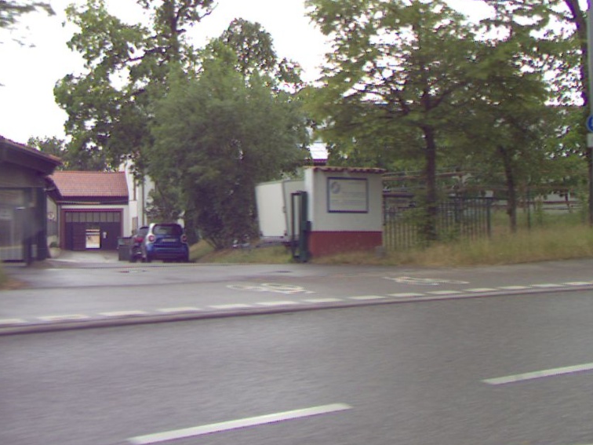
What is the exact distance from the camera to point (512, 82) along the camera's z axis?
18230mm

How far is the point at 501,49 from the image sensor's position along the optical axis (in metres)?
16.0

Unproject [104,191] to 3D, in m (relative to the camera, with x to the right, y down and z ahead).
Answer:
(-18.39, -2.79, 72.70)

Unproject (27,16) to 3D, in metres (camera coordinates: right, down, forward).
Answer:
(-4.45, -3.31, 12.18)

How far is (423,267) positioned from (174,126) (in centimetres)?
1419

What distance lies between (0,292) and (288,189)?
10150 mm

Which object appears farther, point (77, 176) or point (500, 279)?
point (77, 176)

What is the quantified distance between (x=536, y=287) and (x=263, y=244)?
38.6ft

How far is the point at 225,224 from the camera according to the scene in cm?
2691

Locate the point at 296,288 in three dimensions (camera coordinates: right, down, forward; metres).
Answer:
(-0.04, 0.80, 10.19)

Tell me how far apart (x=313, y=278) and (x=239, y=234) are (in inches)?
606

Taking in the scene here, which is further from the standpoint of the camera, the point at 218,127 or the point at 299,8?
the point at 218,127

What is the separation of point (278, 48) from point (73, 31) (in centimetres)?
2028

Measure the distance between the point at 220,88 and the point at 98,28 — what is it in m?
17.7

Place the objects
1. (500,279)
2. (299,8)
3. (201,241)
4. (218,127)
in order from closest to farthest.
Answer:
(500,279)
(299,8)
(218,127)
(201,241)

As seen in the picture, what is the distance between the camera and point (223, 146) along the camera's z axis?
2695 centimetres

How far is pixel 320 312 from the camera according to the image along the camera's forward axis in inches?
333

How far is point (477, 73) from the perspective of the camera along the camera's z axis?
56.1 ft

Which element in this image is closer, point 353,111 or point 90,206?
point 353,111

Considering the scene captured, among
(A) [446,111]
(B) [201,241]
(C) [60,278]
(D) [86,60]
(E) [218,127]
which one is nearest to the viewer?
(C) [60,278]

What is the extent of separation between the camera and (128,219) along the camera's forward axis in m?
69.5

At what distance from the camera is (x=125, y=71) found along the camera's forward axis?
4030 cm

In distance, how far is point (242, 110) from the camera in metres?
24.8
